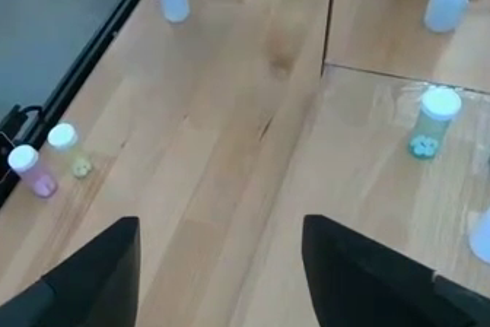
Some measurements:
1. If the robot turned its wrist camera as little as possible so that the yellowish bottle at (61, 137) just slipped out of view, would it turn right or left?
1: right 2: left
1
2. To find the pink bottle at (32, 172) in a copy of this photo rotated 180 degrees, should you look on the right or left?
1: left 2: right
2
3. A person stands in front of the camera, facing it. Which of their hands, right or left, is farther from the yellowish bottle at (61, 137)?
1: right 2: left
2
